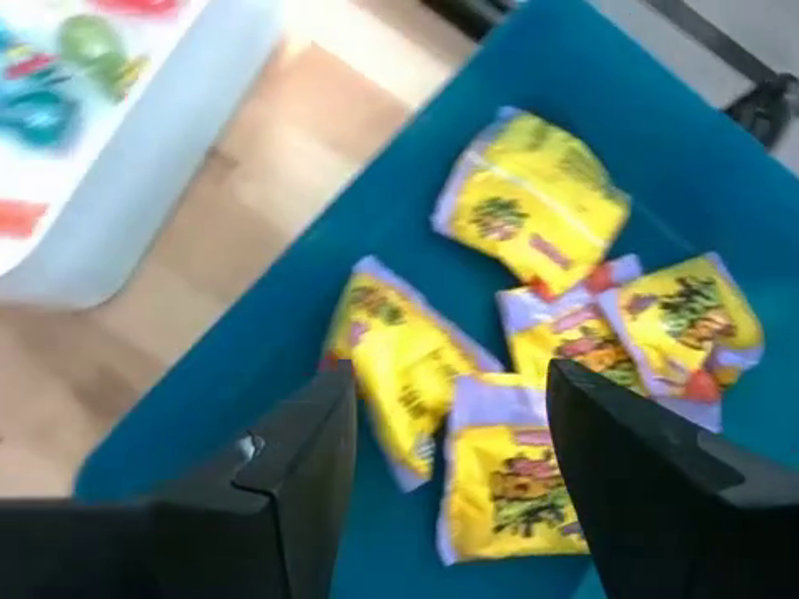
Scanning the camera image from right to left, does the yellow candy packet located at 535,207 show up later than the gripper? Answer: No
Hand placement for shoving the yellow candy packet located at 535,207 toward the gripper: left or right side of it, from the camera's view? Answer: Right
